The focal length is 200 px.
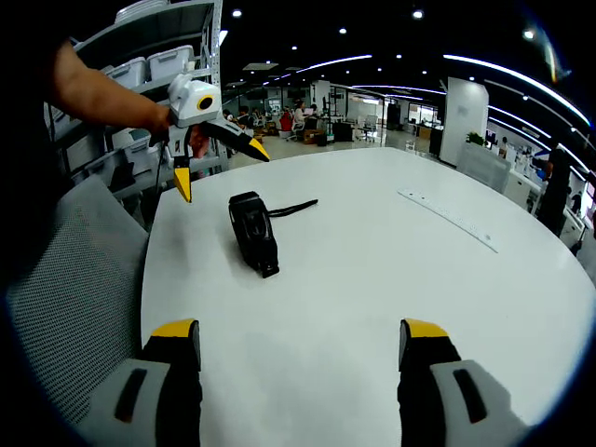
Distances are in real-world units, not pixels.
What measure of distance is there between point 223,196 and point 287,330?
0.378 metres

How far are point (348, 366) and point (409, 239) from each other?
0.763 feet

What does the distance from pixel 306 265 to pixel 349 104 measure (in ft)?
20.517

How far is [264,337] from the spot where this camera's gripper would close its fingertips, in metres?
0.079

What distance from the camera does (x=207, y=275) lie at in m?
0.246

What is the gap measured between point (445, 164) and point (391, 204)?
17.467 ft

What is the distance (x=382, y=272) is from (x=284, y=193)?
29.1 cm

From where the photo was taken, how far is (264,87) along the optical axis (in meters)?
5.077

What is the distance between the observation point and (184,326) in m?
0.090

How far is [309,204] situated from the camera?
388 mm

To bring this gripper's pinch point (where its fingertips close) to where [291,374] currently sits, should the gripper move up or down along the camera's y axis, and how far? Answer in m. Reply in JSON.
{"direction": "down", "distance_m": 0.069}

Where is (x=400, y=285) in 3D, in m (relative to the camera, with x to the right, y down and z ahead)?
(0.127, 0.071, 0.222)

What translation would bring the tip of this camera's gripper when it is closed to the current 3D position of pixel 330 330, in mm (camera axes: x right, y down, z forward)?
(25, 40, 56)

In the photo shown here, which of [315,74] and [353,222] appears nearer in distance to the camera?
[353,222]

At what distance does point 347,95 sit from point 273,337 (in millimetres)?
6531

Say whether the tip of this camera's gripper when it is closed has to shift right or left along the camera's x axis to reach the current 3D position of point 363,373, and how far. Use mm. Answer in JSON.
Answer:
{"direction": "right", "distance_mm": 53}

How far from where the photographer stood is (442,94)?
3462 mm

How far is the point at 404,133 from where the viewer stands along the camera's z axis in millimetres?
4828

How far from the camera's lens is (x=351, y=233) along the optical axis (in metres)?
0.317

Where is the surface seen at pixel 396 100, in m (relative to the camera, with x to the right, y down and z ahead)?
(2.962, -4.058, 4.637)

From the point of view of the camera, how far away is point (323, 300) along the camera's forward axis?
8.40 inches

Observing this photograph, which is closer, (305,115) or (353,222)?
(353,222)

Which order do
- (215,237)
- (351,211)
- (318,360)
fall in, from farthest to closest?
(351,211), (215,237), (318,360)

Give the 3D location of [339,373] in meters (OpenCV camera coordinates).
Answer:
(0.035, 0.130, 0.141)

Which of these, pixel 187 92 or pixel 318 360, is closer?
pixel 318 360

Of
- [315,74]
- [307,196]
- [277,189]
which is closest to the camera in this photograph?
[307,196]

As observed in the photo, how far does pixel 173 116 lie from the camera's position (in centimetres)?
21.7
